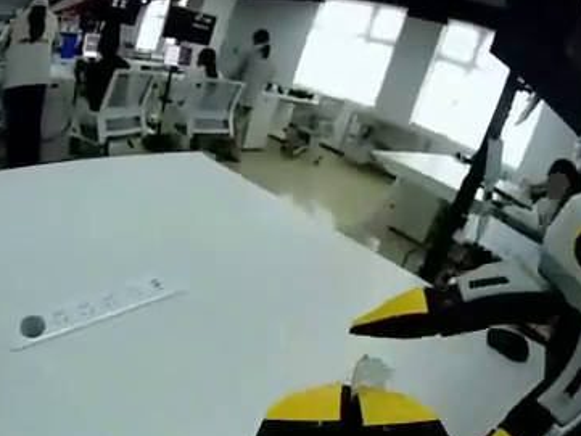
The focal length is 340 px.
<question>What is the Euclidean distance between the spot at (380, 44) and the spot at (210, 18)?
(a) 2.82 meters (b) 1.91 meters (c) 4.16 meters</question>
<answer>a</answer>
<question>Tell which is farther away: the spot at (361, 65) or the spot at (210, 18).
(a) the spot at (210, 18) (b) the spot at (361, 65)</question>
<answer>b</answer>
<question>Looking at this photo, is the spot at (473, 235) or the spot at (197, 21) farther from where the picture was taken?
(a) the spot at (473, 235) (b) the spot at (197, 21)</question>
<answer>b</answer>
